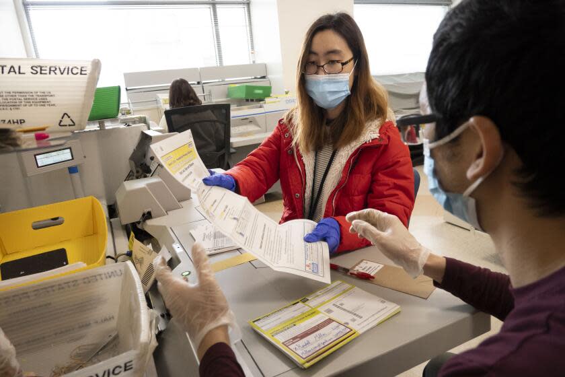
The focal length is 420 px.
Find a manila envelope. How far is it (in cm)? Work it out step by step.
Location: (402, 281)
Opposite edges: (352, 267), (433, 290)
Span in the image = √((433 − 352)² + (290 − 267)²) = 84 px
Real span ≈ 15.6 cm
Depth = focal length × real span ÷ span in the image = 420 × 15.6 ÷ 84 = 78.0 cm
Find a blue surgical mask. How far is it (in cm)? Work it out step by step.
Location: (452, 198)
Opposite edges: (426, 139), (475, 228)
Span in the image = √((475 − 426)² + (228 − 139)²) = 102 px
Real span ≈ 14.6 cm
Depth = focal length × real span ÷ span in the image = 420 × 14.6 ÷ 102 = 60.1 cm
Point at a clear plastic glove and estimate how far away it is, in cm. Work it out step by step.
Location: (195, 298)
Opposite edges: (160, 256), (214, 328)
Span in the image = √((214 − 160)² + (328 − 256)²) = 90 px
Real span ≈ 13.3 cm
Depth = focal length × real span ÷ span in the image = 420 × 13.3 ÷ 90 = 62.1 cm
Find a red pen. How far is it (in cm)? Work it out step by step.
Location: (352, 272)
Opposite edges: (329, 265), (374, 278)
Span in the image = √((374 − 329)² + (278 − 265)²) = 47 px
Real span ≈ 8.8 cm
Depth = focal length × real span ÷ span in the image = 420 × 8.8 ÷ 47 = 78.6 cm
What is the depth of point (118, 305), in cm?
74.4
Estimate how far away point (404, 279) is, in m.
0.780
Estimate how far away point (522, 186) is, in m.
0.499
